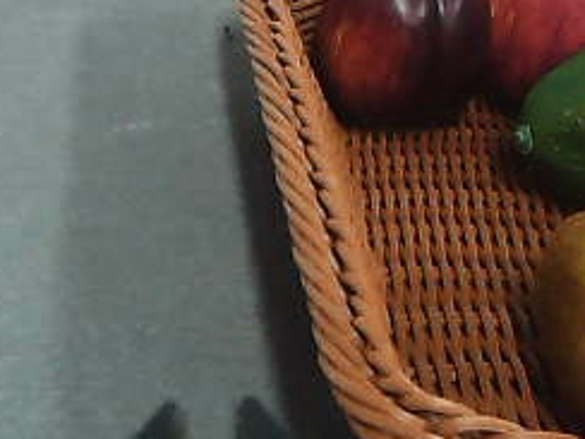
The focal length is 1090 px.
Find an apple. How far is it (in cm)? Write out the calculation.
Position in the image: (403, 27)
Edges: (315, 34), (490, 34)
Span in the image = 490 - 315 = 175 px
Physical span ≈ 6.1 cm
Depth = focal length × physical span / span in the image = 1090 × 6.1 / 175 = 38.0 cm
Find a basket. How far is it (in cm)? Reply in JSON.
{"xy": [420, 229], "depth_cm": 34.8}
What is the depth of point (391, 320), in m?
0.308
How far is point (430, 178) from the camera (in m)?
0.373
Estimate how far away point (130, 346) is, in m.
0.304
